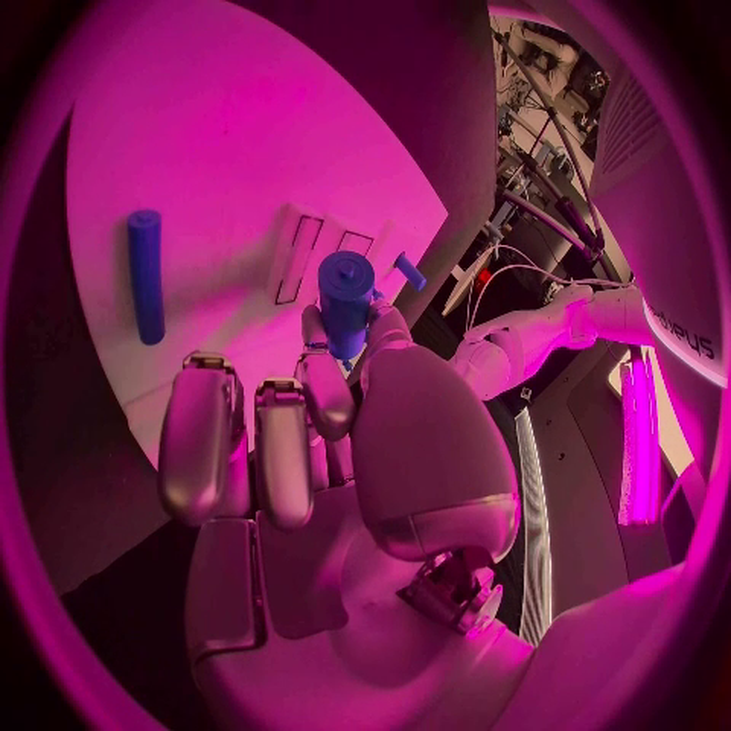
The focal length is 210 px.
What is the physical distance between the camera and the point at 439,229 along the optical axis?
29.7cm

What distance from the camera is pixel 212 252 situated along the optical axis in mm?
83

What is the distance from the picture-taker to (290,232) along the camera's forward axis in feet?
0.357

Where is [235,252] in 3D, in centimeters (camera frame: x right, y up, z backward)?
(-6.9, 5.0, -9.4)

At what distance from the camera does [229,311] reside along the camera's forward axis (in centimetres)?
11.7

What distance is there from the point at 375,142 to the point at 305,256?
0.265ft

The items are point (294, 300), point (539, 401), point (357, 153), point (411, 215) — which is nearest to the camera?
point (357, 153)

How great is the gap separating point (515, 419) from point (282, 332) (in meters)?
3.346

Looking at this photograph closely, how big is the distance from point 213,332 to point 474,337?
38.4 centimetres

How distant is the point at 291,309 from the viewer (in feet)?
0.549

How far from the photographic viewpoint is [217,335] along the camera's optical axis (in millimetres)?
119

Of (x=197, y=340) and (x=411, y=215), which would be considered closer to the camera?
(x=197, y=340)

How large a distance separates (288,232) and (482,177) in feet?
1.245

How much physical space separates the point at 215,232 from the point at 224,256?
0.54 inches

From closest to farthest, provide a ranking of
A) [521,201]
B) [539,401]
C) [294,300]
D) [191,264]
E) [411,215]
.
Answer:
1. [191,264]
2. [294,300]
3. [411,215]
4. [521,201]
5. [539,401]

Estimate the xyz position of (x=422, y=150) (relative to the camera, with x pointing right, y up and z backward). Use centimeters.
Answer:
(5.6, 15.7, -14.3)

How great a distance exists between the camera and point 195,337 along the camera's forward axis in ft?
0.345

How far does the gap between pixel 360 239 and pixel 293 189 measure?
0.199 feet

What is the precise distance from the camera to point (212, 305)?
103 mm

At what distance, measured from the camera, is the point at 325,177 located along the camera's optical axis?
0.104 metres

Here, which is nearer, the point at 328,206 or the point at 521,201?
the point at 328,206

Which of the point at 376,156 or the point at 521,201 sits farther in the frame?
the point at 521,201

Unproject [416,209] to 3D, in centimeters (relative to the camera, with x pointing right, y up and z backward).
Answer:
(6.4, 14.2, -20.5)
